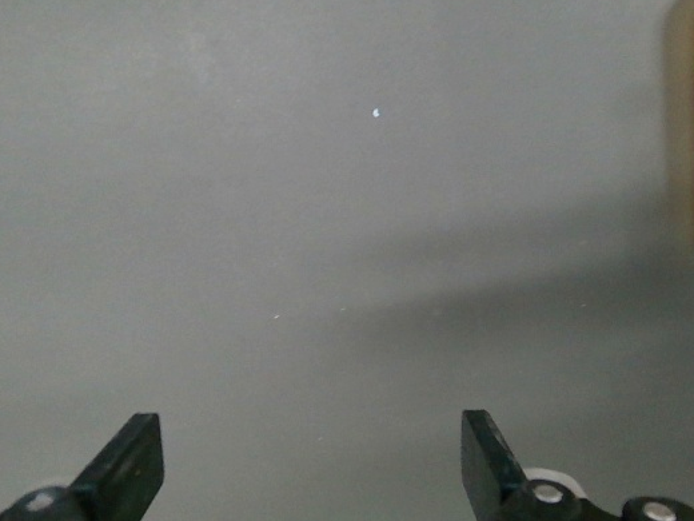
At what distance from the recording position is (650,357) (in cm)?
53.2

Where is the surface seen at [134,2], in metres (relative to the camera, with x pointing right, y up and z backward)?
(-0.188, 0.228, -0.447)

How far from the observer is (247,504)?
576 millimetres

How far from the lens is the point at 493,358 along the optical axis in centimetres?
53.2

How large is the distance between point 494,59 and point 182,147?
0.296 meters

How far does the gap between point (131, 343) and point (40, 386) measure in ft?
0.368

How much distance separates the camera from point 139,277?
20.10 inches

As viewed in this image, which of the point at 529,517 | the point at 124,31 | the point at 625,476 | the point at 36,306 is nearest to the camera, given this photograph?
the point at 529,517

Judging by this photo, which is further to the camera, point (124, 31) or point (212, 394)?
point (212, 394)

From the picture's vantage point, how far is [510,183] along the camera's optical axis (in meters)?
0.488

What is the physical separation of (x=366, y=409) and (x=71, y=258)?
1.097 ft

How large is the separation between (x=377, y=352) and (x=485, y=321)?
11.3cm

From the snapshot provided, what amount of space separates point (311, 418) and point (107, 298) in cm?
24.2

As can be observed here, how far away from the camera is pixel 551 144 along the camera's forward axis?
0.478 meters

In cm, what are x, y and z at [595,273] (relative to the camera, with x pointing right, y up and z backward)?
(24.6, -1.2, -50.9)

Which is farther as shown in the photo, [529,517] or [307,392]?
[307,392]

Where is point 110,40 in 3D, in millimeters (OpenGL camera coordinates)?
(-212, 197, -455)

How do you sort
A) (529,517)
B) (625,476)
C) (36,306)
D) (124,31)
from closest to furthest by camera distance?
1. (529,517)
2. (124,31)
3. (36,306)
4. (625,476)

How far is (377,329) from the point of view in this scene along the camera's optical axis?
20.63 inches

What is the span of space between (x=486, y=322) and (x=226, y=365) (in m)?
0.269

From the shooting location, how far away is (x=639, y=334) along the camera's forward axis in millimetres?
525

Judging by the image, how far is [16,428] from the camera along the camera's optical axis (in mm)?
553

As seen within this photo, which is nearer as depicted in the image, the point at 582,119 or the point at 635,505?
the point at 635,505
